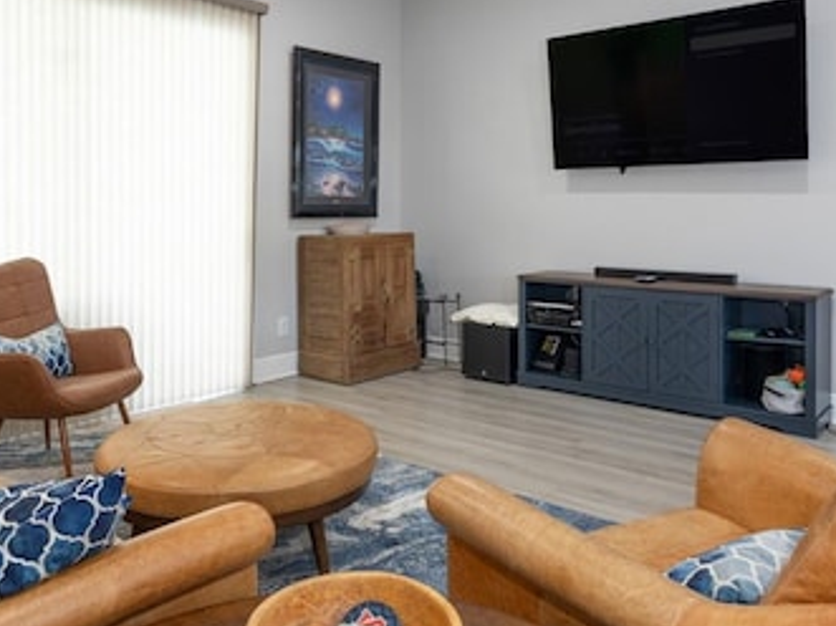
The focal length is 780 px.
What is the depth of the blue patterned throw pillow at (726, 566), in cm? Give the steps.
Edges: (671, 580), (804, 532)
Physical size ≈ 23.5 cm
Size in the image = √((804 - 671)² + (580 - 532)²) = 141 px
Depth = focal length · physical size / size in the image = 780 · 23.5 / 141 = 130.0 cm
